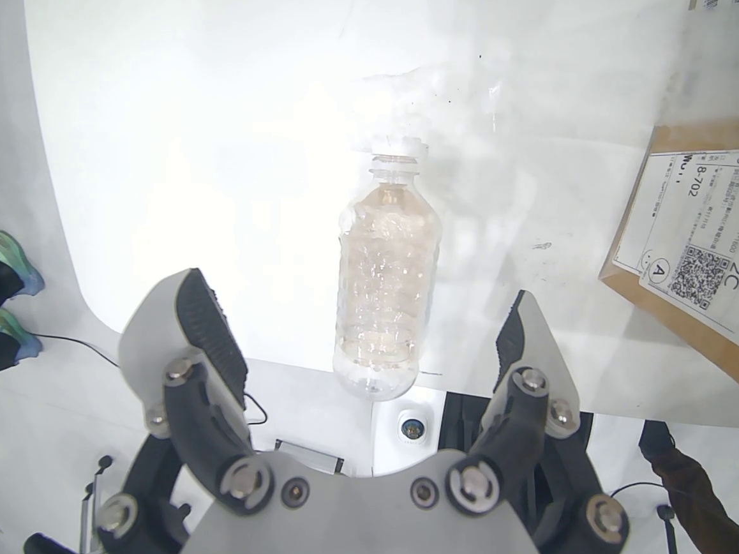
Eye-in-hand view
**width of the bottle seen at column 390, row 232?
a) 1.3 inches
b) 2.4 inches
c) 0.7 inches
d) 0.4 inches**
b)

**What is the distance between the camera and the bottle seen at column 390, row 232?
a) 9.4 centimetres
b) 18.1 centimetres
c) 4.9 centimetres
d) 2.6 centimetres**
b)

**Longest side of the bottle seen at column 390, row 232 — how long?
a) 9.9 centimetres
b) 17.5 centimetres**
b)

